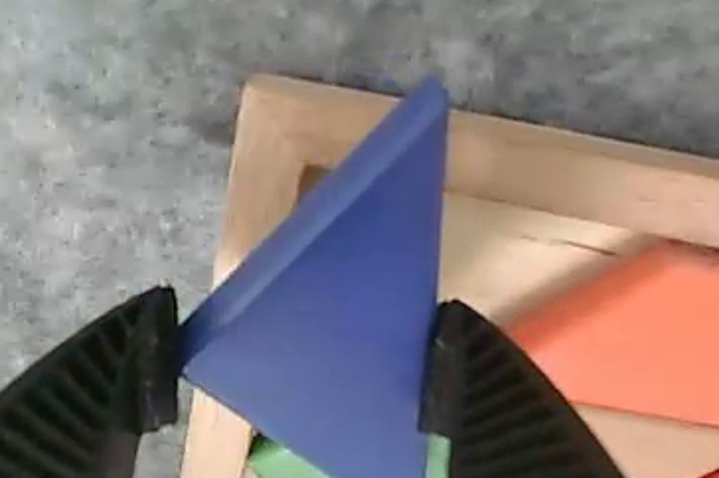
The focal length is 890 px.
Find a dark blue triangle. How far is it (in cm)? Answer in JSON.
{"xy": [307, 342], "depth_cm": 11.7}
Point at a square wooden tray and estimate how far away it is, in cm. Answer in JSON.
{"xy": [550, 202], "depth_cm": 12.5}
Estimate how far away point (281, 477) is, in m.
0.14
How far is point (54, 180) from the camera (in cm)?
14.3
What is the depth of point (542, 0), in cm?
12.3
